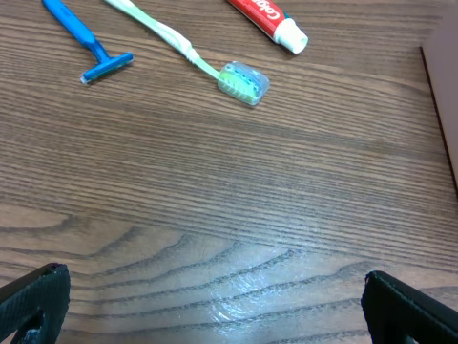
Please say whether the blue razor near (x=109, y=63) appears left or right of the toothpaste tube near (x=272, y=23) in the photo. left
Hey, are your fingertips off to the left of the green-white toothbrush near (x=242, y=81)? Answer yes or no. yes
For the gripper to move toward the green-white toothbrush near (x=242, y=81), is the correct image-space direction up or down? up
